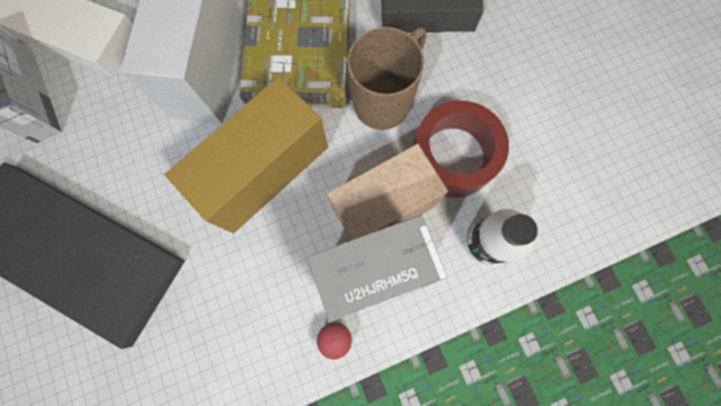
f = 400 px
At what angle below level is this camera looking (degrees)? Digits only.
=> 77
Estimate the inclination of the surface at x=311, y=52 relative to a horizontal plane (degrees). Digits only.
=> 0
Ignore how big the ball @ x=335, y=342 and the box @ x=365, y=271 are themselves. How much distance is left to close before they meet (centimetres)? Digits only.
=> 1.0
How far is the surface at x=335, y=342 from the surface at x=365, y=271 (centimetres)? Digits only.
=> 13.9
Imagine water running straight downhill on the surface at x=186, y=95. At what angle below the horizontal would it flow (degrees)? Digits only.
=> 90
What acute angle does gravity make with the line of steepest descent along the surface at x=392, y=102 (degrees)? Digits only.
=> 0
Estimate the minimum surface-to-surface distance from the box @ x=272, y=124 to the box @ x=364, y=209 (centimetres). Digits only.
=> 6.2
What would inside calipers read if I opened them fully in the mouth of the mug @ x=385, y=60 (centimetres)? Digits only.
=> 7.8
